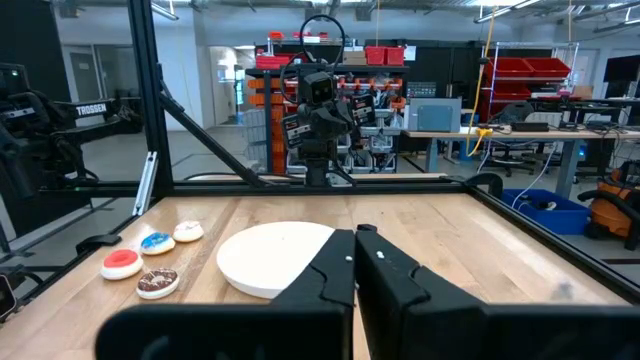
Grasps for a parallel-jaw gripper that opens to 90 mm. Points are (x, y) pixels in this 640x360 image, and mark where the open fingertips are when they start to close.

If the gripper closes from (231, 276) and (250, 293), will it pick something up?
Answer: No

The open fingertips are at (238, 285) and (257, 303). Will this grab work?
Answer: No

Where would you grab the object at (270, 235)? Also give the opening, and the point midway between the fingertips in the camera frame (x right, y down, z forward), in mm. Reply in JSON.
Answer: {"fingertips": [[226, 296], [249, 273]], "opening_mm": 53, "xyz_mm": [-108, 132, 415]}

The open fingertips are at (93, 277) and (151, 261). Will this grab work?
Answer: Yes

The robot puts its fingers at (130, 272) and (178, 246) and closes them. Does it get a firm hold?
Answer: No

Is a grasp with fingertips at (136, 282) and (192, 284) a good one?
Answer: Yes

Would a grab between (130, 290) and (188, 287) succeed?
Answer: Yes

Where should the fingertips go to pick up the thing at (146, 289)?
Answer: [[128, 296], [187, 280]]

